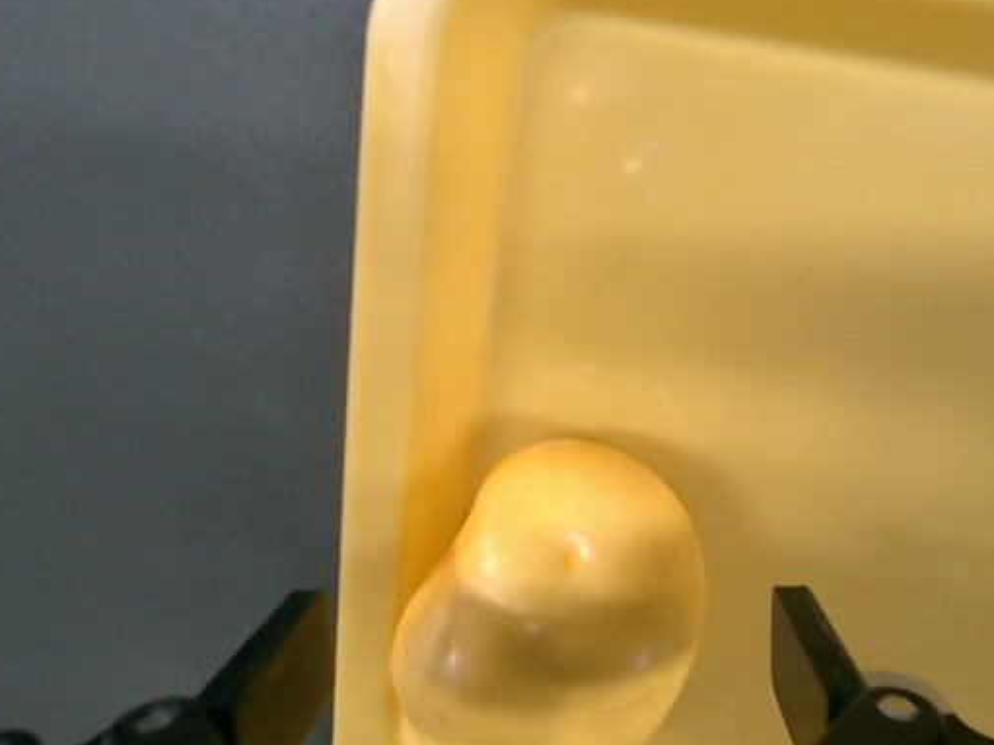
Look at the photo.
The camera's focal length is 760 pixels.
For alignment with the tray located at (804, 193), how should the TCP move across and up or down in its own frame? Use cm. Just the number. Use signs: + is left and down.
-5.6, -9.7
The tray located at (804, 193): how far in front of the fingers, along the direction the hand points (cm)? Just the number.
1.4
